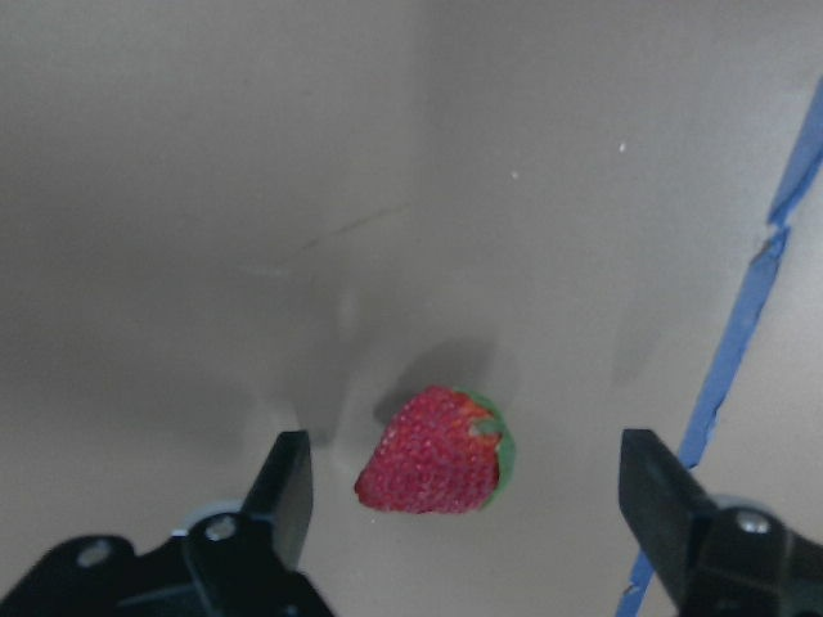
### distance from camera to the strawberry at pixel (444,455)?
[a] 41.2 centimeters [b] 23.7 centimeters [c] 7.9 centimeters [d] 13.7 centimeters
d

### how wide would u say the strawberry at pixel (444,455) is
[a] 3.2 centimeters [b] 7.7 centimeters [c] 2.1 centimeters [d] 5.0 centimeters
a

